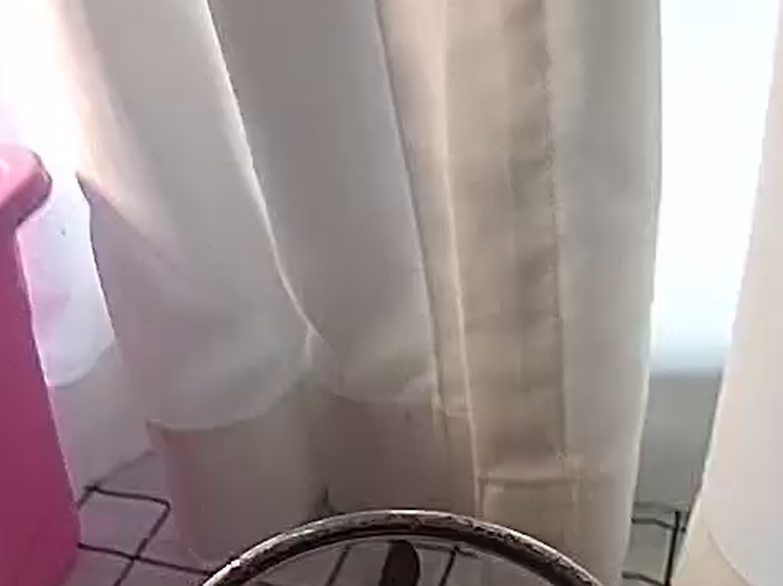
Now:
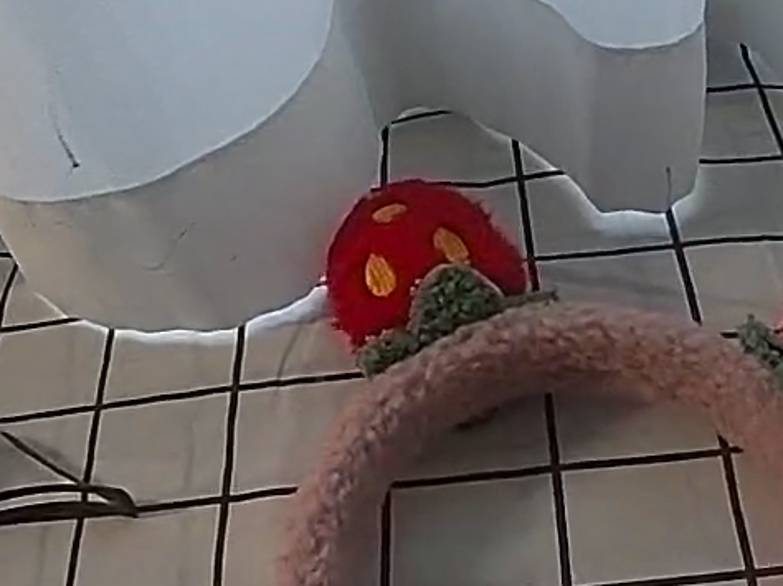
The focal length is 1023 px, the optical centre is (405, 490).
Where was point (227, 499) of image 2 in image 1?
out of view
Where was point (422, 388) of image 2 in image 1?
out of view
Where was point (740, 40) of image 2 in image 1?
out of view
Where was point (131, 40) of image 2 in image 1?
out of view
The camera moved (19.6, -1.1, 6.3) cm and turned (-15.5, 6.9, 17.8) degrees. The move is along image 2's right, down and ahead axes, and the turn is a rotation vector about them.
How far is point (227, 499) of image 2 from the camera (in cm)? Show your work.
In image 1: out of view, so can't triangulate
Depth ≈ 28.9 cm
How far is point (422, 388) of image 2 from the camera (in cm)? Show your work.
In image 1: out of view, so can't triangulate
Depth ≈ 26.1 cm
